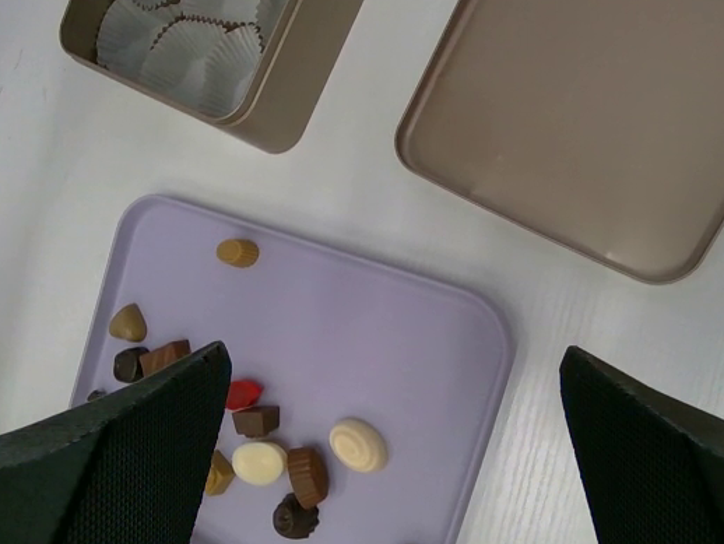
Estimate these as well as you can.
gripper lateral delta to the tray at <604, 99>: 113 millimetres right.
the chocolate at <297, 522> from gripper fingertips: 229 millimetres.
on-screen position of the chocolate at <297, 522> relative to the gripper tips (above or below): Below.
